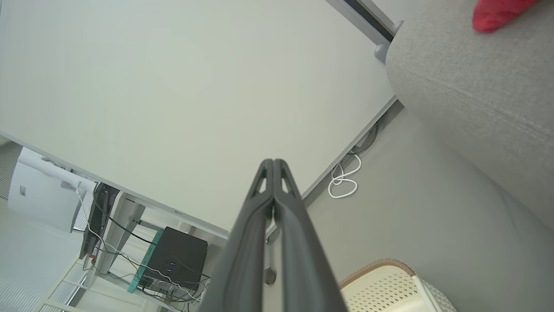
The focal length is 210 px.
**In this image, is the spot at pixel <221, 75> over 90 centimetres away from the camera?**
No

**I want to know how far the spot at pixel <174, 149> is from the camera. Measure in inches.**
31.4 inches

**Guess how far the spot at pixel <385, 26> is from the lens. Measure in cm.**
62.4 centimetres

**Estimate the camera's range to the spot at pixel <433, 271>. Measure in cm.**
45.6 centimetres

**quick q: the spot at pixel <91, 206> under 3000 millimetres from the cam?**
Yes

